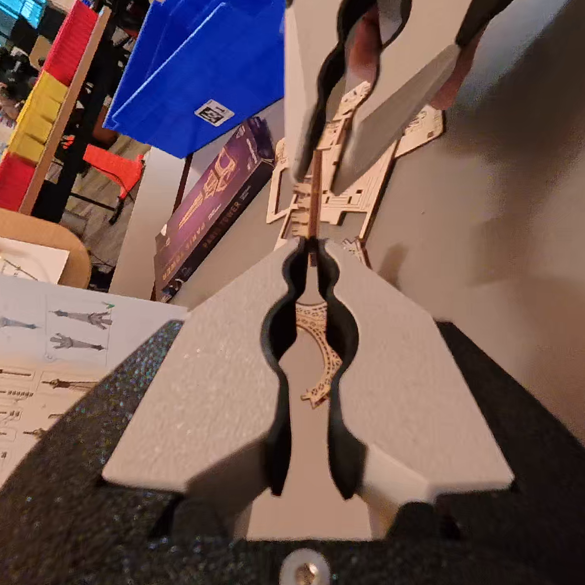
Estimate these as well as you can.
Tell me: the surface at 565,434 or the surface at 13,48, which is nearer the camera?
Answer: the surface at 565,434
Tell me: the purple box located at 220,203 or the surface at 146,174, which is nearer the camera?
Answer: the purple box located at 220,203
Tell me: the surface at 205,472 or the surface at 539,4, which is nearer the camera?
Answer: the surface at 205,472
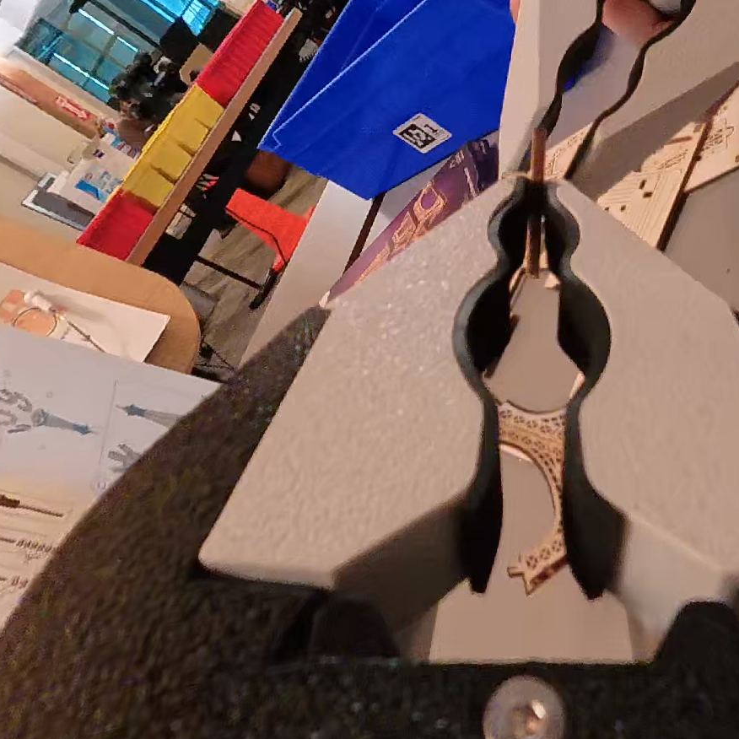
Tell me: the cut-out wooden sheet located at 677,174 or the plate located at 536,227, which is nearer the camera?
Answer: the plate
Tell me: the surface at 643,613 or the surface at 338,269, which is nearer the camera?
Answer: the surface at 643,613
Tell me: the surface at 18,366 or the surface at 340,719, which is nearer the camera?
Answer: the surface at 340,719
